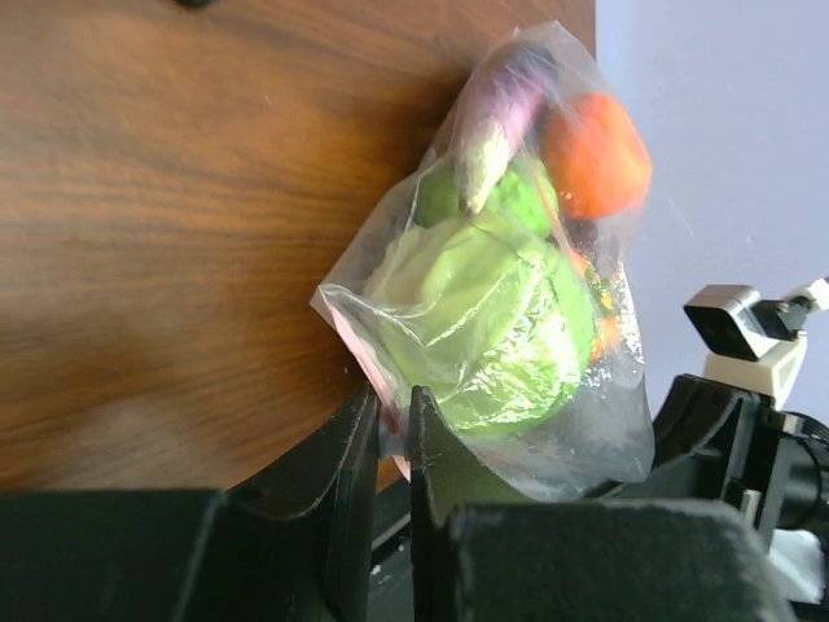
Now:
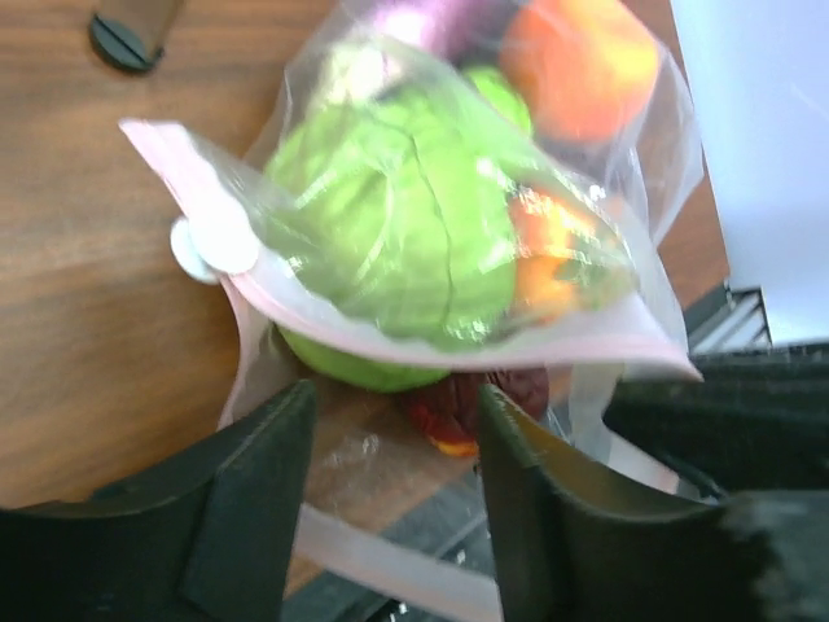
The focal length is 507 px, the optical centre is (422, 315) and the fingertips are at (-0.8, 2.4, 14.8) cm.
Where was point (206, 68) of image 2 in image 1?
[252, 23]
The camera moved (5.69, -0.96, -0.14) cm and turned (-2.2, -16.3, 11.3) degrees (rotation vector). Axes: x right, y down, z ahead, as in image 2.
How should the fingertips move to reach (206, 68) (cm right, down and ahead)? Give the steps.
Same point in image 1: (252, 23)
Lens distortion: small
Corrected for the turn = (252, 23) rotated by (2.2, 16.3, -11.3) degrees = (347, 41)
Shift in x = 347 - 206 = 141 px
Pixels from centre = 347 - 422 = -75 px
Depth = (focal length × move right - pixels from centre × move ahead) / shift = (507 × 5.69 - (-75) × (-0.14)) / 141 = (2884.83 - 10.5) / 141 = 2874.33 / 141 = 20.4 cm
Right of the camera ≈ -8.8 cm
Down from the camera ≈ -10.1 cm
Offset = (right, down, depth) - fingertips = (-8.8, -10.1, 20.4) - (-0.8, 2.4, 14.8) = (-8.0, -12.5, 5.6) cm
Between the fingers? no
